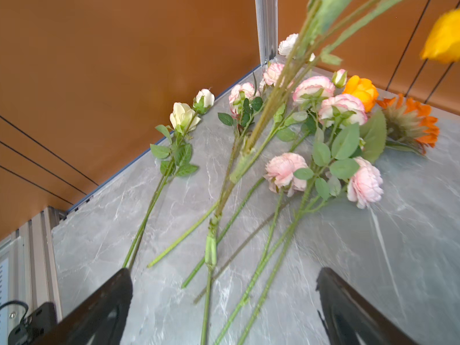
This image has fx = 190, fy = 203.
Prompt: The orange daisy located at column 412, row 130, relative to the gripper: left side or right side? Use a full sentence.
Response: Compared with the jaws, the orange daisy located at column 412, row 130 is off to the right.

Prompt: teleop check: sideways distance from claw to the green leaf located at column 343, row 168? Measure in centimeters. Use a full sentence.
Response: Relative to the jaws, the side-to-side position of the green leaf located at column 343, row 168 is 17.7 centimeters right.

Prompt: What's the remaining forward stroke to the green leaf located at column 343, row 168? Measure in centimeters. Use a full sentence.
Response: Moving straight along its axis, the tool tip reaches the level of the green leaf located at column 343, row 168 after 18.8 centimeters.

Prompt: tcp to the orange daisy located at column 412, row 130 along the approach axis, how far
Measure in centimeters. Use a full sentence.
Response: Measured along the approach axis, the fingertips are short of the orange daisy located at column 412, row 130 by 22.8 centimeters.

